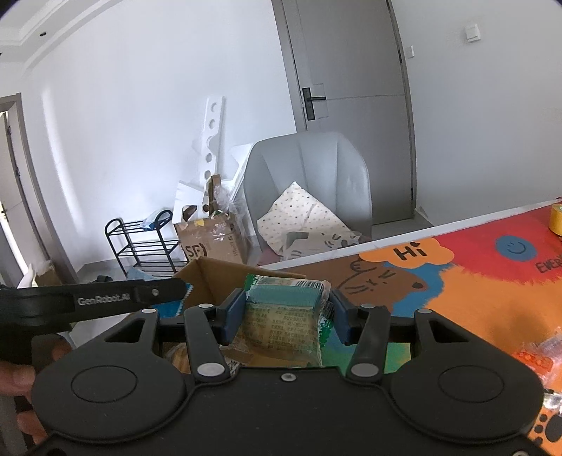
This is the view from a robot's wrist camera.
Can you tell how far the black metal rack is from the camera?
Its depth is about 201.3 centimeters.
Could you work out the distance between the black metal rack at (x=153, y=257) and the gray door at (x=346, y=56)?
Best guess: 215.9 centimeters.
